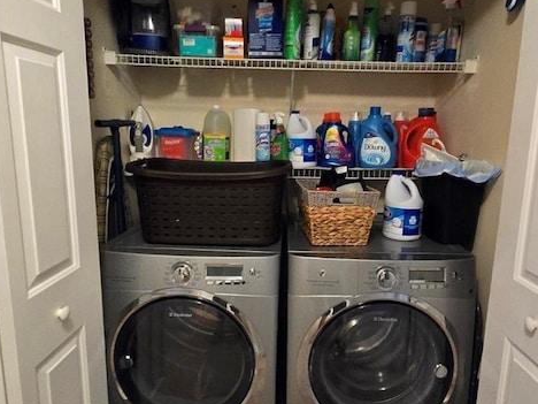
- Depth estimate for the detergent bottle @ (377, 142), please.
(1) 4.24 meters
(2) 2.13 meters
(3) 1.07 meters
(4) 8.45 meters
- 2
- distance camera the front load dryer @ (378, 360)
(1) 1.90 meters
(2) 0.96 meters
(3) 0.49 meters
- 1
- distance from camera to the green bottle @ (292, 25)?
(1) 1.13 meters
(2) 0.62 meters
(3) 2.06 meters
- 3
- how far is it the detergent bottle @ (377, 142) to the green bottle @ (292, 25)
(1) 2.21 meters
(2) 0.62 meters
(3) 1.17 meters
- 2
